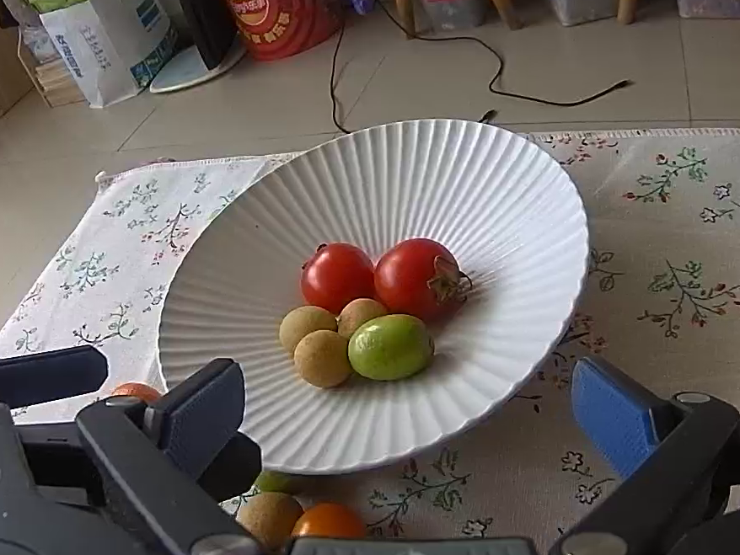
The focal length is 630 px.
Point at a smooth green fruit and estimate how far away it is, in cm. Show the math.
Pixel: (387, 349)
Edge pixels: (348, 358), (431, 338)
Span in the image = sqrt((431 - 348)^2 + (358 - 338)^2) = 85 px
Actual span ≈ 3.5 cm
Depth = focal length * actual span / span in the image = 630 * 3.5 / 85 = 25.9 cm
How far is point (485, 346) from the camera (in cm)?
24.5
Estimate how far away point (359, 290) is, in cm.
28.6
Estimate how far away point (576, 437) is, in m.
0.231
